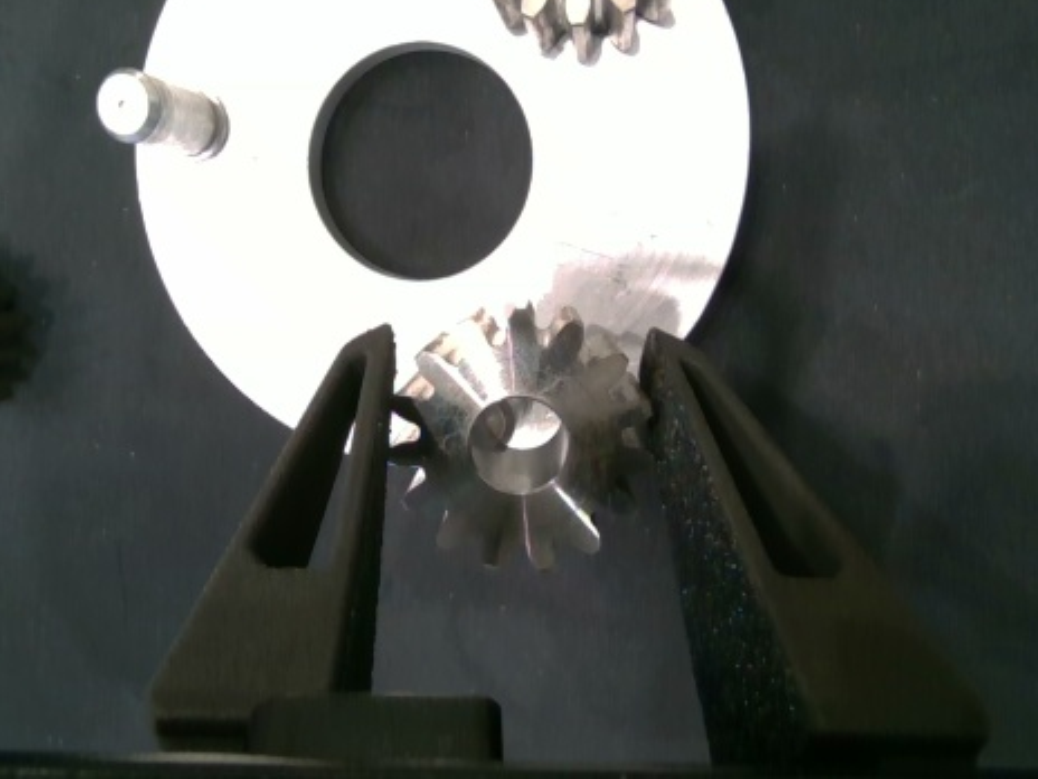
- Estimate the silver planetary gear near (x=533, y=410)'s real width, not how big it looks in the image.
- 3.7 cm or so.
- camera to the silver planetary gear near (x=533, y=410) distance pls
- Around 11.4 cm.
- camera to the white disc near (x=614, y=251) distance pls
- The camera is 15.3 cm from the white disc near (x=614, y=251).
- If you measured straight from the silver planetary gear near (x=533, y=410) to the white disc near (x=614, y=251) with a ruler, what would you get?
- They're about 5.5 cm apart.
